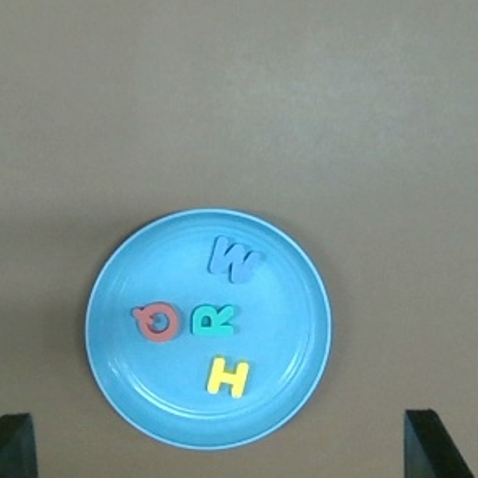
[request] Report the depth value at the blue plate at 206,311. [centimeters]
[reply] 51.4 centimeters
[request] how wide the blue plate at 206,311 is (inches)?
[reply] 7.7 inches
